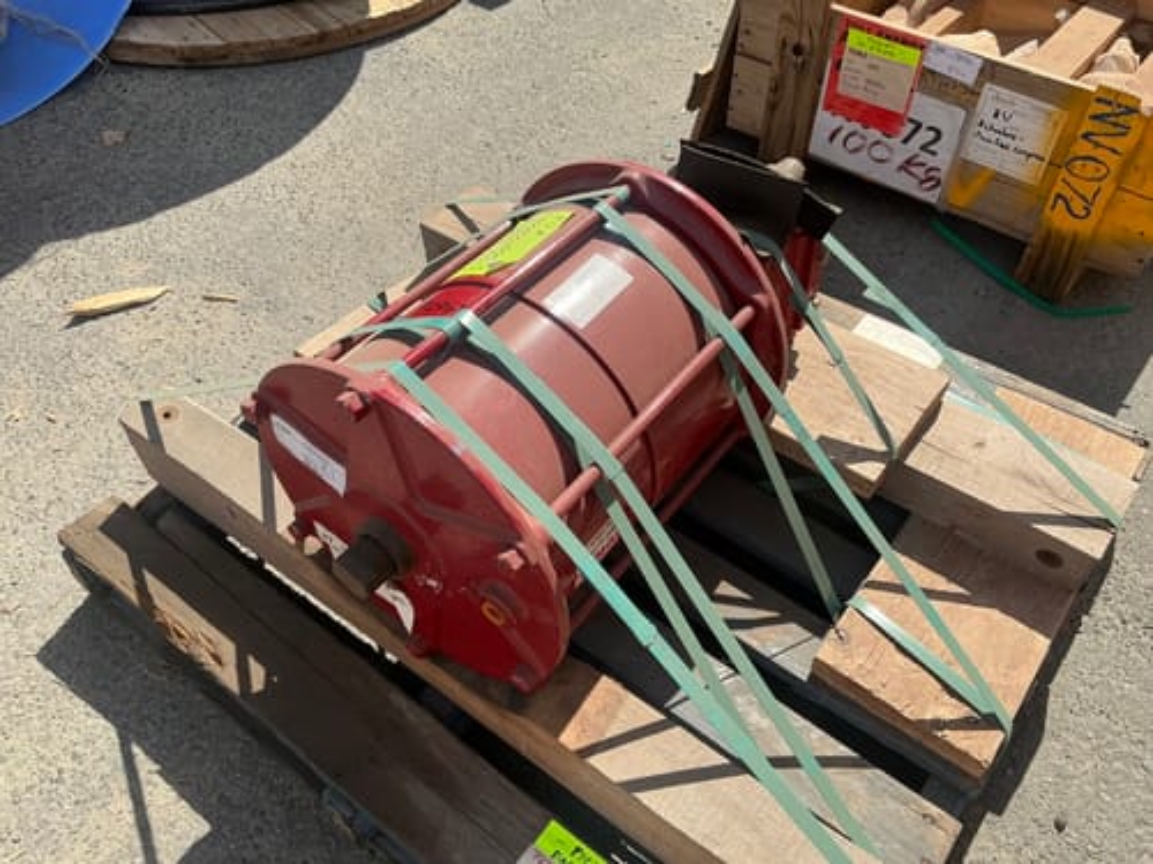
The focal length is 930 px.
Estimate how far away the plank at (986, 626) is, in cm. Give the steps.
Edges: (984, 553), (893, 728)
Physical size ≈ 26.8 cm
Size in the image = sqrt((984 - 893)^2 + (728 - 553)^2) = 197 px
Depth = focal length * physical size / size in the image = 930 * 26.8 / 197 = 126.5 cm
